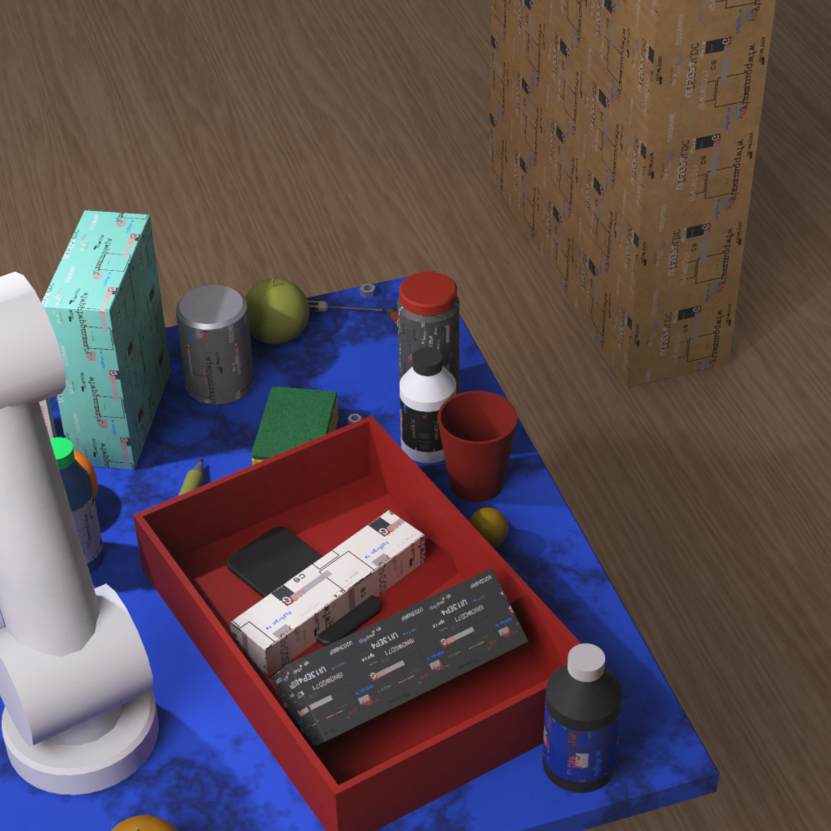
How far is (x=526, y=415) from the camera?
10.056ft

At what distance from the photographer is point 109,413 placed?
1.806 m

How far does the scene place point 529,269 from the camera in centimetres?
337.3

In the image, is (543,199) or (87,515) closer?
(87,515)

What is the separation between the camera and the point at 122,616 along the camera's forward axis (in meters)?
1.512

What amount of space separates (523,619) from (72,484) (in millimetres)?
433

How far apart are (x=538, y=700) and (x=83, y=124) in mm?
2519

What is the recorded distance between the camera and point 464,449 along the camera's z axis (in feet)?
5.756

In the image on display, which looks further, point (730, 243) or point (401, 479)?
point (730, 243)

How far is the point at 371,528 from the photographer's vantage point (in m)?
1.728

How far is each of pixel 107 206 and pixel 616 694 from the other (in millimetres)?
2286

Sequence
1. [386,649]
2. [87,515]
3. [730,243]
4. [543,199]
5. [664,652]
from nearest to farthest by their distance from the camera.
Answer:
[386,649]
[87,515]
[664,652]
[730,243]
[543,199]

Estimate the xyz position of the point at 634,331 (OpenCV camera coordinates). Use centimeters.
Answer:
(36.7, -14.0, 303.2)

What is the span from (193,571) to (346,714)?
11.20 inches

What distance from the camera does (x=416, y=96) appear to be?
3.835 metres

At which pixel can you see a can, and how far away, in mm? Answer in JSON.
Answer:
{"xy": [215, 344], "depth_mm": 1870}

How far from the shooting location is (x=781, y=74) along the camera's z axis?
388.0 cm

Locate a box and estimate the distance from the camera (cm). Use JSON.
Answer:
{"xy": [327, 592], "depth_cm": 166.8}

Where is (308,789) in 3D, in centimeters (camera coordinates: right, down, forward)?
(-9.0, 31.4, 151.9)
